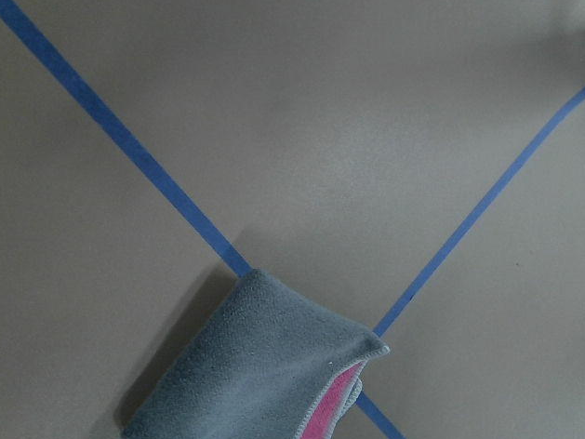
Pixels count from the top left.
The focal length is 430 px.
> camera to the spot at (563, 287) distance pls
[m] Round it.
The depth is 0.43 m.
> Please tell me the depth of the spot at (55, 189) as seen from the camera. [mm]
227 mm from the camera.
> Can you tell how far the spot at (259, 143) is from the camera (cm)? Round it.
It's roughly 27 cm from the lens.
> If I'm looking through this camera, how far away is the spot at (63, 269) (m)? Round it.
Somewhere near 0.23 m.
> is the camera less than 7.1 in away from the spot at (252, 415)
no
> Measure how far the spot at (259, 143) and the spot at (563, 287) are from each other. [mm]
Somewhere around 345 mm.
